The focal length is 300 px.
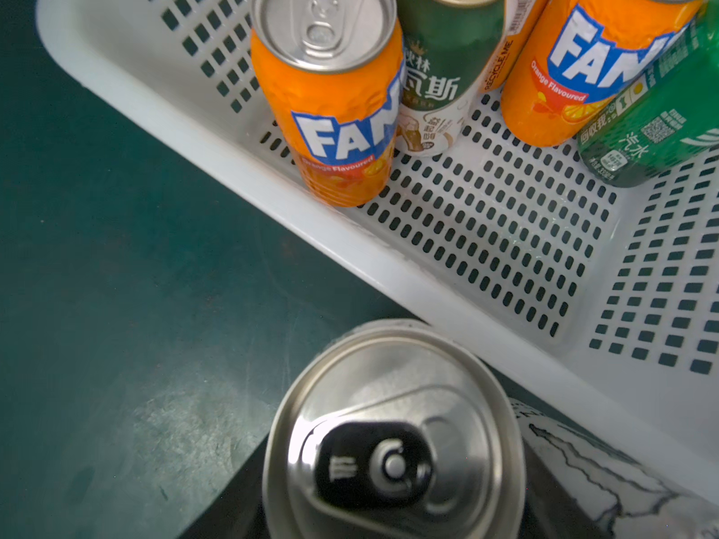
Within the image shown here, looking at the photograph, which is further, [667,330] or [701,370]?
[667,330]

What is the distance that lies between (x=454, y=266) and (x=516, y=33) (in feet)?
0.472

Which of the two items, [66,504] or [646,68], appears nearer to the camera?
[646,68]

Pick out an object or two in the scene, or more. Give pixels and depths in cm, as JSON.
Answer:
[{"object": "basket", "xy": [459, 303], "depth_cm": 11.0}, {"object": "white Monster can", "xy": [394, 420], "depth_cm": 6.3}]

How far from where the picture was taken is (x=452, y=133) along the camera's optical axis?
0.200 m

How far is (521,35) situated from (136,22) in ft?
0.693

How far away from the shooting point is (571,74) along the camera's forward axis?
159 mm

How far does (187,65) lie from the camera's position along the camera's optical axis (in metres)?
0.175

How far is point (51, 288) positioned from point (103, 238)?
4.3 cm

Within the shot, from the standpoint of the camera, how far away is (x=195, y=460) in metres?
0.202

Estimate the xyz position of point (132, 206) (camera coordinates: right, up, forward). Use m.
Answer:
(-0.164, 0.043, 0.235)

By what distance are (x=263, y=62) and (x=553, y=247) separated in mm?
219

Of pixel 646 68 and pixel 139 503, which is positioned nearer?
pixel 646 68

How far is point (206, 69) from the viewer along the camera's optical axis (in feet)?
0.615

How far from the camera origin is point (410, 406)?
64 millimetres

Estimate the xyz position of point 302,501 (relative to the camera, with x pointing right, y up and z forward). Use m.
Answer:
(-0.011, -0.042, 0.060)

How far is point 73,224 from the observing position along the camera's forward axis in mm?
233

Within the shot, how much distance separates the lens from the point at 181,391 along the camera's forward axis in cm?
21.0
